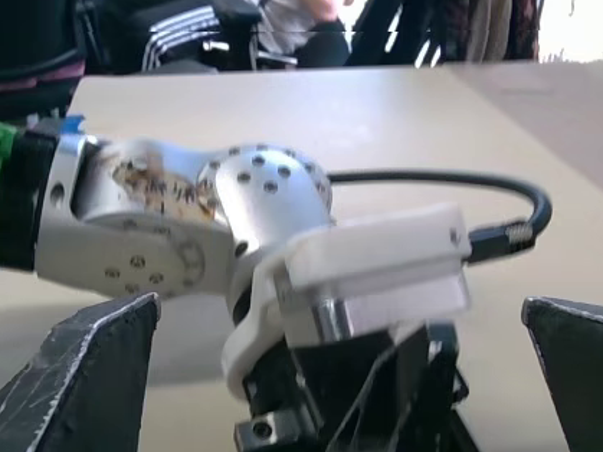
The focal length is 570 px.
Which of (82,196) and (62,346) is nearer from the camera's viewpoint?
(62,346)

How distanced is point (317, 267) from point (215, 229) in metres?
0.088

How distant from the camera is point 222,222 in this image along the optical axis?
0.205 m

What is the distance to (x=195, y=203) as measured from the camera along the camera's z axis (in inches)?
8.13

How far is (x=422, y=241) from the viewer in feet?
0.429

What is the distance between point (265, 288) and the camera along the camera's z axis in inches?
5.95

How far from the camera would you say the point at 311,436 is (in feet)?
0.507

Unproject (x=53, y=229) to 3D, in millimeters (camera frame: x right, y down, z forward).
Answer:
(-87, 1, 197)

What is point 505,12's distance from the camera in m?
0.924

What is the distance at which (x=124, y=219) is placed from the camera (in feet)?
0.648

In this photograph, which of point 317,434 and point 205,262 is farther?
point 205,262

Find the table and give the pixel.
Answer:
(409,123)

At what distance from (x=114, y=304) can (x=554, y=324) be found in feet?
0.240

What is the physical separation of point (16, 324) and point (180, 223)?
0.427ft

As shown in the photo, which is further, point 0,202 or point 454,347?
point 0,202

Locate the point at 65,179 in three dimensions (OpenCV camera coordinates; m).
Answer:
(-0.083, -0.016, 0.197)

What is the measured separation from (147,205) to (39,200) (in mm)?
37

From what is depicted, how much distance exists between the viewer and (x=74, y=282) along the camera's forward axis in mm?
212
